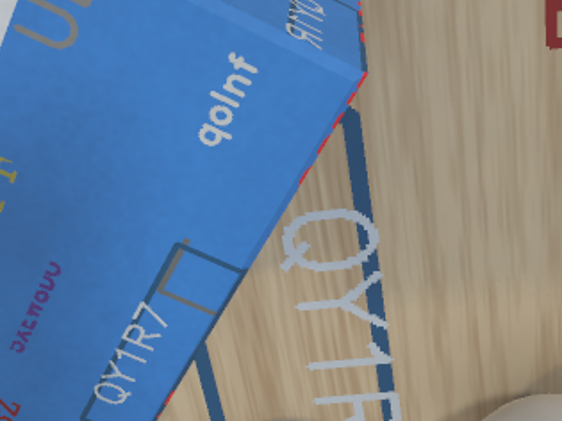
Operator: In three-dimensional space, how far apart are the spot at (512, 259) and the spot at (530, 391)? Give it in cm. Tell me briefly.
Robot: The distance is about 3.2cm.
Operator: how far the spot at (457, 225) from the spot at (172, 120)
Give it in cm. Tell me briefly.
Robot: About 9.6cm apart.
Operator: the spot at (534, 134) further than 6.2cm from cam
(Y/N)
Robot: Y
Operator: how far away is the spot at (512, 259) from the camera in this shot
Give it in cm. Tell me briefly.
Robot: The depth is 15.7cm.
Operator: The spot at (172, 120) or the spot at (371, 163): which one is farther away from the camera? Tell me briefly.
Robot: The spot at (371, 163) sits farther back.
